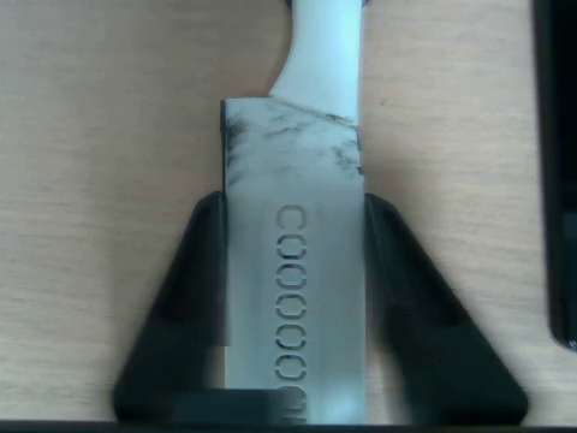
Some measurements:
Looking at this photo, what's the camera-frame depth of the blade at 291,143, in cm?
12.8 cm.
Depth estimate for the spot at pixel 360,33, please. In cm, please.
14.7 cm.
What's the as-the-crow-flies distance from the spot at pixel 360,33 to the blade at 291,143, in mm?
55 mm.
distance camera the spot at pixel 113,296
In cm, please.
12.8 cm.
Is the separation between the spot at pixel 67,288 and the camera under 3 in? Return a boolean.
False
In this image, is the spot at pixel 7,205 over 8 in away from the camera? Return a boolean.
False
